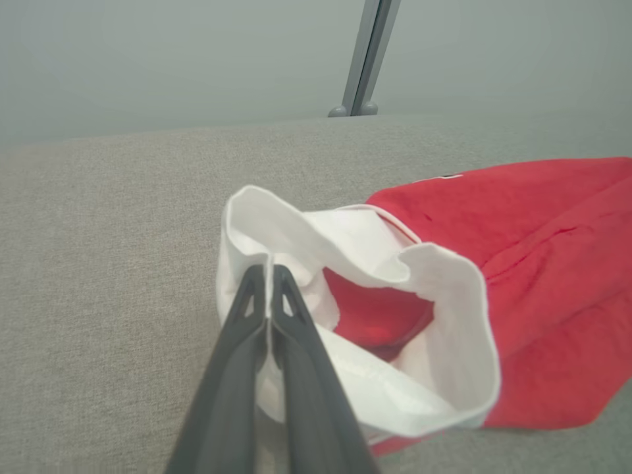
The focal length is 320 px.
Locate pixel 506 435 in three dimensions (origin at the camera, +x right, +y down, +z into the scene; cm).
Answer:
(9.8, 10.3, 17.1)

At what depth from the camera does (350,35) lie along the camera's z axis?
598mm

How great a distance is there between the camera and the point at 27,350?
151mm

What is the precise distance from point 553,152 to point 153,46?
1.851 feet

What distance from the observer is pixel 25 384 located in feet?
0.459

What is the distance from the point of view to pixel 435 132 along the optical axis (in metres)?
0.387

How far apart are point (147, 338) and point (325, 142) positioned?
0.254 metres

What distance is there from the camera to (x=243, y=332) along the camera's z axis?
74 mm

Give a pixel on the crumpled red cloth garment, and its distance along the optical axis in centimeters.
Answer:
(564, 263), 17.4 centimeters

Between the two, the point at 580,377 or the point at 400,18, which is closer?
the point at 580,377

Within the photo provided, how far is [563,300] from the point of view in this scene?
0.166 meters

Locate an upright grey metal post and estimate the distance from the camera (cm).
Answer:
(369, 59), 65.6 cm

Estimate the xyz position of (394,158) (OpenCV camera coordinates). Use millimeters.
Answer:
(75, -75, 328)

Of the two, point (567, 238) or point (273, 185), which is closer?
point (567, 238)

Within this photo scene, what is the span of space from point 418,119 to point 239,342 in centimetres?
41.2

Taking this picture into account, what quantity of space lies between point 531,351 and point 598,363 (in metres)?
0.031

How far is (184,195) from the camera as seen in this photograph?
0.826 feet

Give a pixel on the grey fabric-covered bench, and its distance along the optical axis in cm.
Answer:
(18,297), 17.0 cm

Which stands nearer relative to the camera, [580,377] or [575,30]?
[580,377]

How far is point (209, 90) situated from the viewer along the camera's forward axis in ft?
1.863
